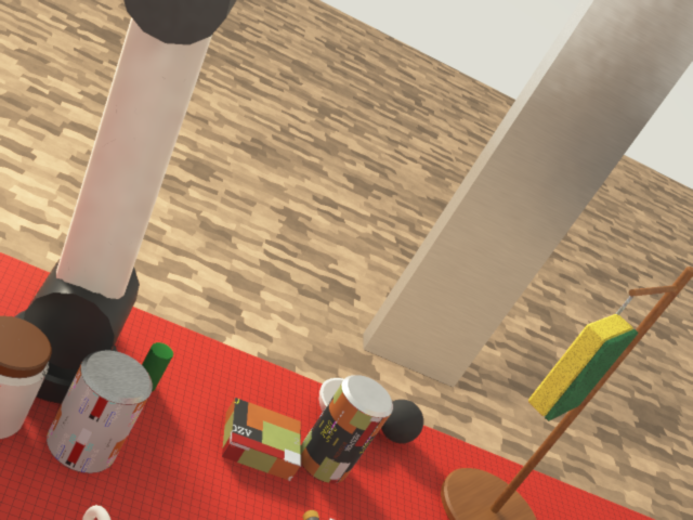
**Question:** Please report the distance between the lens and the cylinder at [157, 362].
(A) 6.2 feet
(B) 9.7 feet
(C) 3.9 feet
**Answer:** C

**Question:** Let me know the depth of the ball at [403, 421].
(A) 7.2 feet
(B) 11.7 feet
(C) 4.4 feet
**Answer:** C

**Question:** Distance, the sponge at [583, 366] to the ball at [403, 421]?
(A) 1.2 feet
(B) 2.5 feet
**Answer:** A

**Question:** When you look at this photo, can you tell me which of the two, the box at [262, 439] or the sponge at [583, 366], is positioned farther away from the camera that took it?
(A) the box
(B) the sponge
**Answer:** A

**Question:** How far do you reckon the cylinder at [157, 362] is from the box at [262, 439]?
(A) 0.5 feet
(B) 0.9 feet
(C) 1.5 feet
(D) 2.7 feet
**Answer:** A

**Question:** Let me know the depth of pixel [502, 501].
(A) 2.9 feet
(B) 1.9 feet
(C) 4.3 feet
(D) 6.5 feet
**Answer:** C

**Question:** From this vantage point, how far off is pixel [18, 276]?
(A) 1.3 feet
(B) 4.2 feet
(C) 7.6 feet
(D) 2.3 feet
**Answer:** B

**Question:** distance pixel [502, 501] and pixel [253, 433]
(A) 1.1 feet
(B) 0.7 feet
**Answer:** A

